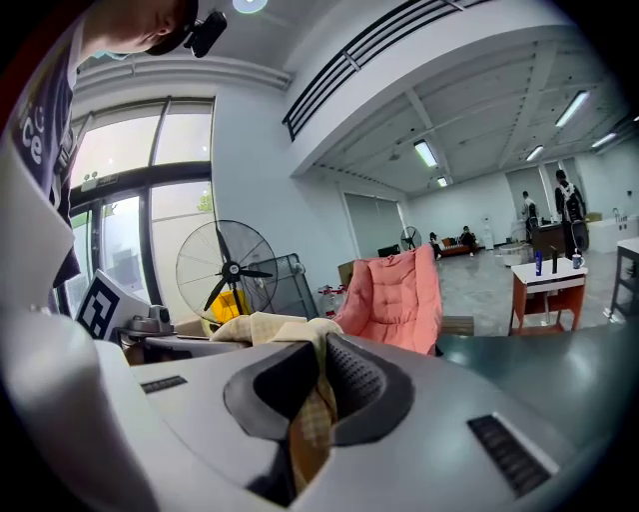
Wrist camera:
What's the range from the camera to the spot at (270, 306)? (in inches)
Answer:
Roughly 67.5 inches.
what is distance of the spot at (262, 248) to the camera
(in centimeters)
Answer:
Roughly 133.8 centimeters.
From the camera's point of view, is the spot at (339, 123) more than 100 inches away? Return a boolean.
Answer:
False
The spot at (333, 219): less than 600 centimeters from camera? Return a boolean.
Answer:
True
